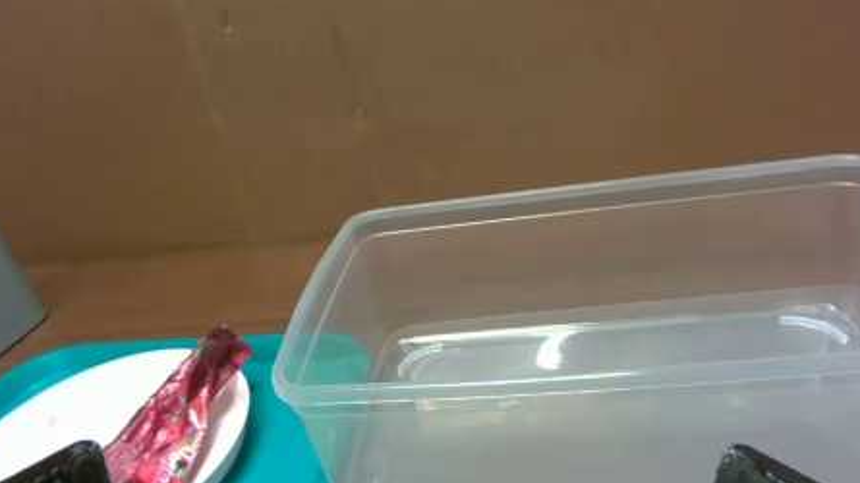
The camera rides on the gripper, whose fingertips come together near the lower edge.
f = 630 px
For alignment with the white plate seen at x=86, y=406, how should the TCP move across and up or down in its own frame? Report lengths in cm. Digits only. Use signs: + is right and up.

-22.8, -21.2

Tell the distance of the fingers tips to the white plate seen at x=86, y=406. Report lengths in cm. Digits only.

41.8

